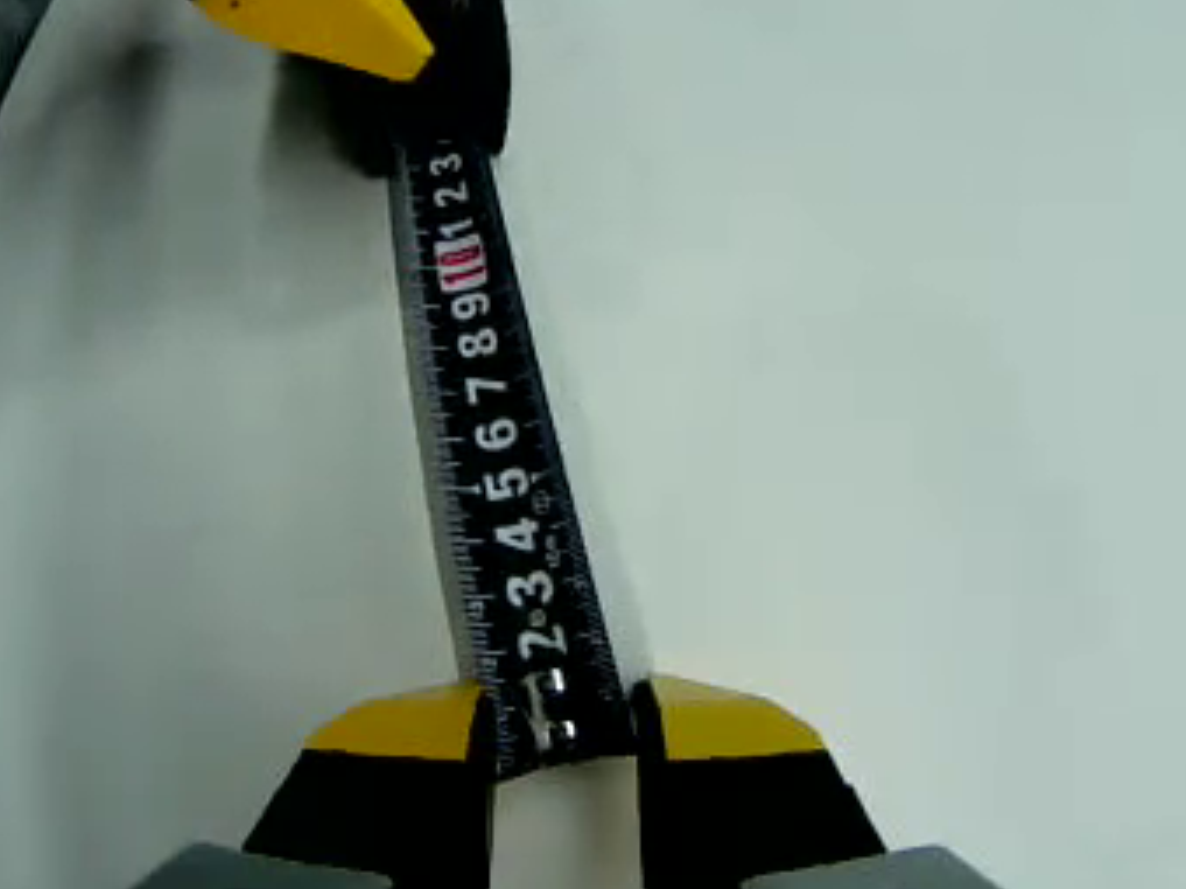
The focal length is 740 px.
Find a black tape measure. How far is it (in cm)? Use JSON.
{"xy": [509, 540], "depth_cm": 12.5}
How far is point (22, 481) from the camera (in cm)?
14.8
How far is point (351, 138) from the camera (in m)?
0.19
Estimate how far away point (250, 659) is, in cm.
12.9
